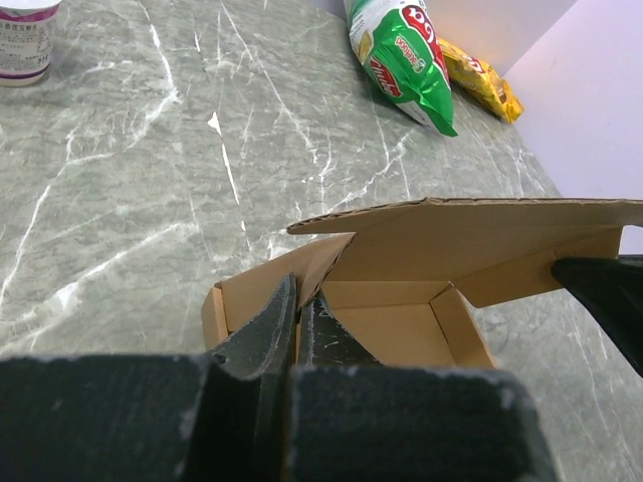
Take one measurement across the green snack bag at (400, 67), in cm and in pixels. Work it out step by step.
Physical size ≈ 8.9 cm
Edges: (370, 77), (442, 55)
Apparent size = √((442 - 370)² + (77 - 55)²) = 75 px
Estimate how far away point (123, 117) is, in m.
0.290
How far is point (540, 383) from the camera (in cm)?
36.5
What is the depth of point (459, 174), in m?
0.511
